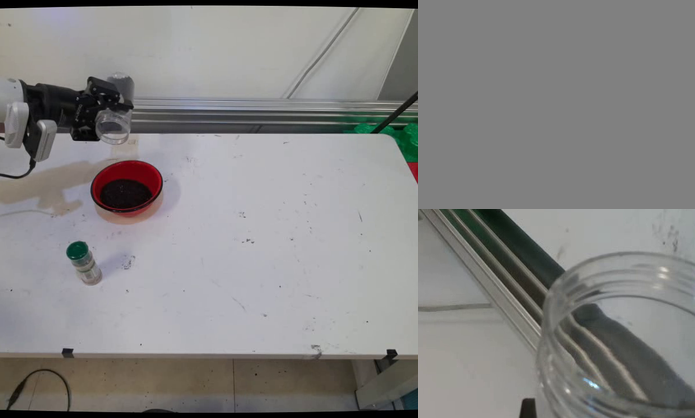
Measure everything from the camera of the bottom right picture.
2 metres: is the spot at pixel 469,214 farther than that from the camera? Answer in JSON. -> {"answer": false}
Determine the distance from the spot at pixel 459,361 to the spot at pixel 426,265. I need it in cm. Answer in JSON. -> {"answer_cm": 22.3}
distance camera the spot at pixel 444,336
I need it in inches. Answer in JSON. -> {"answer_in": 29.2}
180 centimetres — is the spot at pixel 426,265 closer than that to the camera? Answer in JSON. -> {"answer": true}
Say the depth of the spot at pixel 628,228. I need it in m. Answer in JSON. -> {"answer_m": 0.423}
